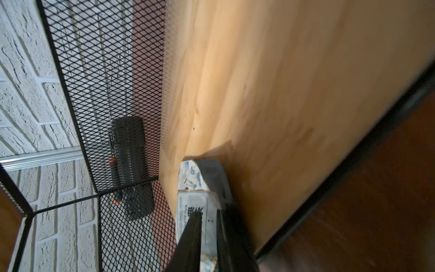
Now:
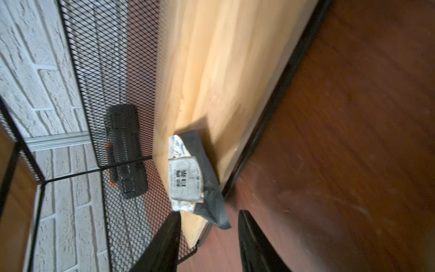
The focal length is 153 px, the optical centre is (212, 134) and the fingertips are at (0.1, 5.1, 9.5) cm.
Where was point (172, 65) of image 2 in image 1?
[182, 69]
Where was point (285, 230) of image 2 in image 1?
out of view
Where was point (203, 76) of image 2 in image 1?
[232, 82]
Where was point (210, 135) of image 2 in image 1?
[243, 170]
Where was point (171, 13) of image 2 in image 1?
[181, 6]
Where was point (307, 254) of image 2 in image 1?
out of view
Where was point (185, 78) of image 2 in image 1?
[200, 86]
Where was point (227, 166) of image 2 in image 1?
[271, 219]
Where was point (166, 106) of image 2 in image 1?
[175, 121]
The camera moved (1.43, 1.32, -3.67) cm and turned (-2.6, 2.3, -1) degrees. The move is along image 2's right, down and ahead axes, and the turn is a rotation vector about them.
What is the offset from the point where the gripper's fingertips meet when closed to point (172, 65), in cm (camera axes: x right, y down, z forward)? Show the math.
Same point in image 1: (182, 69)
Lens distortion: small
Corrected for the turn = (182, 69) rotated by (2.6, -2.3, 1) degrees = (176, 59)
Parallax in y = 59 - 65 = -6 px, too small to triangulate
Depth by eye ≈ 15.4 cm
Right of the camera ≈ -4.0 cm
Down from the camera ≈ -6.5 cm
From the fingertips = (right, down, depth) - fingertips = (-4.0, -6.5, 15.4) - (0.1, 5.1, 9.5) = (-4.1, -11.6, 5.9) cm
If I closed now, would that point be between the fingertips? no
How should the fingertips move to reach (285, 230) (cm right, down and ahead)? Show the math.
Same point in image 1: out of view, so can't triangulate
Depth by eye ≈ 8.9 cm
Right of the camera ≈ 4.3 cm
Down from the camera ≈ 5.2 cm
From the fingertips = (right, down, depth) - fingertips = (4.3, 5.2, 8.9) - (0.1, 5.1, 9.5) = (4.2, 0.1, -0.6) cm
If I closed now, would that point be between the fingertips? maybe
